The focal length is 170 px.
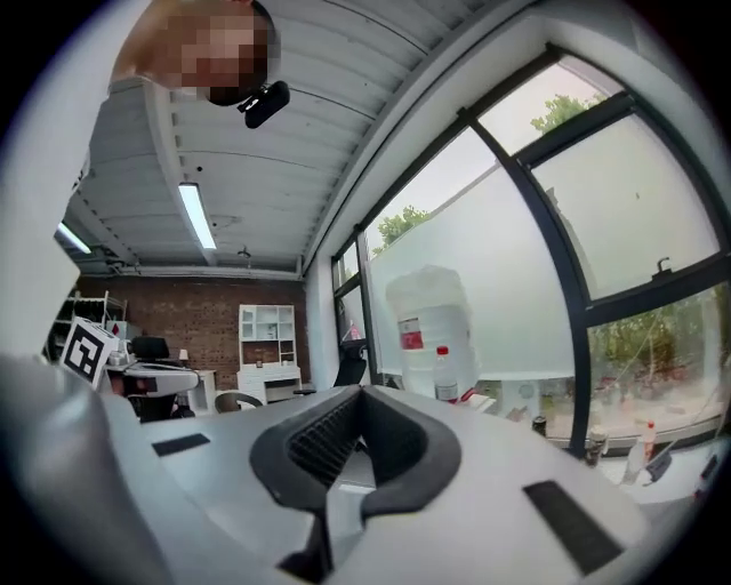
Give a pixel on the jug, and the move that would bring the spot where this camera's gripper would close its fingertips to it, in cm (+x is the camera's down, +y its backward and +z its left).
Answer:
[428, 326], offset (3.0, -38.6, -19.2)

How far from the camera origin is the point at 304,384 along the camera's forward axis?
122.12 inches

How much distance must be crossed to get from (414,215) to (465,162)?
594mm

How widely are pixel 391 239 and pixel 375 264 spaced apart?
1.173 feet

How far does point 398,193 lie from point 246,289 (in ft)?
10.59

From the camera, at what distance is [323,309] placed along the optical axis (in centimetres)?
266.9

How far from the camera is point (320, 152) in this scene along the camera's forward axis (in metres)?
1.39

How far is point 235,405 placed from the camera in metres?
1.32

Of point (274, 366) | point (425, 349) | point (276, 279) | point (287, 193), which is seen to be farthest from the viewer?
point (276, 279)

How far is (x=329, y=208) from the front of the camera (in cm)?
198.8

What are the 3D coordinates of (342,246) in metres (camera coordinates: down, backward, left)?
(-0.828, -2.658, 0.394)

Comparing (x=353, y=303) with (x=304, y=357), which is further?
(x=304, y=357)

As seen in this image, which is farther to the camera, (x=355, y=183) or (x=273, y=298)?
(x=273, y=298)

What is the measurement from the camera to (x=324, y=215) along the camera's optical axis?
2.13m

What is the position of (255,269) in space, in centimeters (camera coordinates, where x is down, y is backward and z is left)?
(-54.7, -287.9, 209.1)

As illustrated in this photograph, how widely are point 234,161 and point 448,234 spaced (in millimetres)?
2140

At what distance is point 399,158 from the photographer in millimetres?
1270

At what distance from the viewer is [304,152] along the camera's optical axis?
4.432 ft
